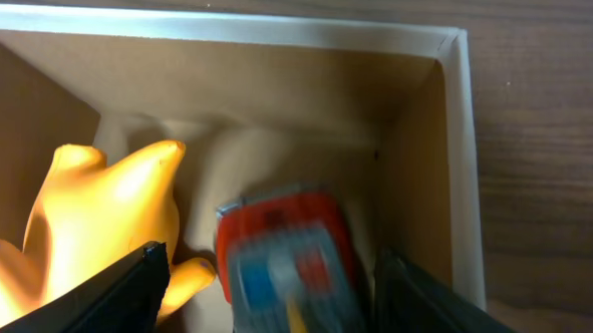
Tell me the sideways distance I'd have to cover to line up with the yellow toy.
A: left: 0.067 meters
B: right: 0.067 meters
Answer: A
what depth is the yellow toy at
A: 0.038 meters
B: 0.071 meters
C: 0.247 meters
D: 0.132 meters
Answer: D
